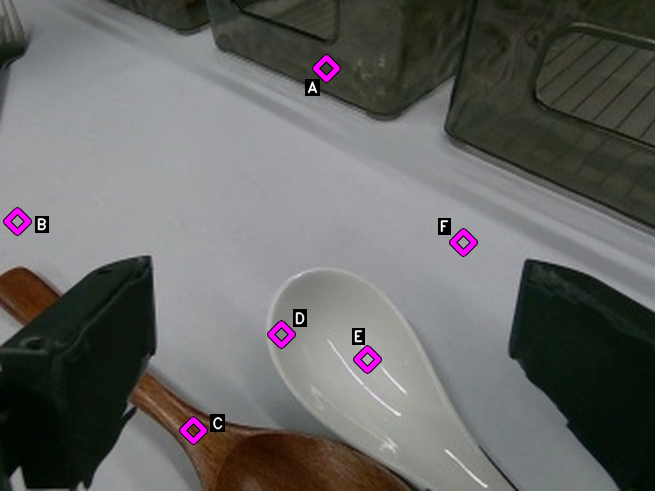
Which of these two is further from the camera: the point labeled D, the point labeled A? point labeled A
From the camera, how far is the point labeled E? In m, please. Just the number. 0.136
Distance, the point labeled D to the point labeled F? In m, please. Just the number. 0.085
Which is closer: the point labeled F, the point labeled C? point labeled C
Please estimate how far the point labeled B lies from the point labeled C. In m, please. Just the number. 0.141
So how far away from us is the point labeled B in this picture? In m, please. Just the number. 0.190
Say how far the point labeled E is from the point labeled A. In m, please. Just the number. 0.162
